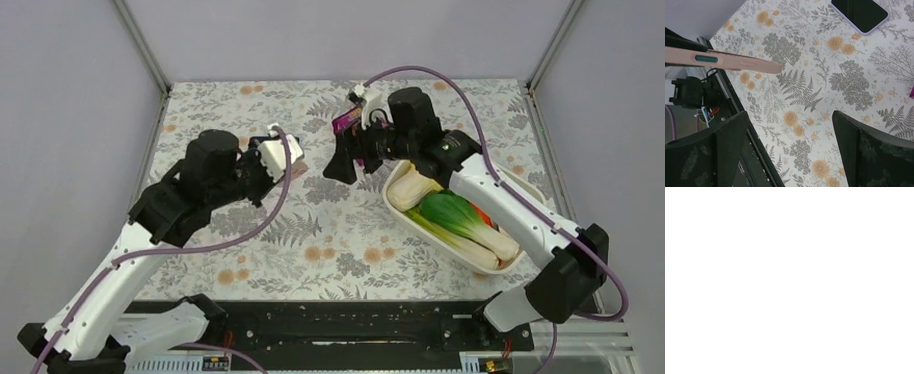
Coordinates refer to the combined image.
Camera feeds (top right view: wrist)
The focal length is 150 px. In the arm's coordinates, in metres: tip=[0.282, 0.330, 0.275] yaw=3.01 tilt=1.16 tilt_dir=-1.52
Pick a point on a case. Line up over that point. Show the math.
Case: pixel (723, 60)
Going straight down, the gripper lands at: (830, 126)
Gap right in the image ≈ -0.051 m
Gap up in the image ≈ 0.051 m
Image right, in the arm's axes = (cos(yaw), sin(yaw)) = (cos(3.01), sin(3.01)) = (-0.991, 0.131)
Image up, in the arm's axes = (-sin(yaw), cos(yaw)) = (-0.131, -0.991)
Move = gap right * image right + gap up * image up = -0.051 * (-0.991, 0.131) + 0.051 * (-0.131, -0.991) = (0.044, -0.057) m
Target = tip + move = (0.282, 0.330) + (0.044, -0.057) = (0.326, 0.273) m
Length of the move = sqrt(0.044^2 + (-0.057)^2) = 0.072 m
Already lined up (within 0.02 m)? 0.072 >= 0.02, so no
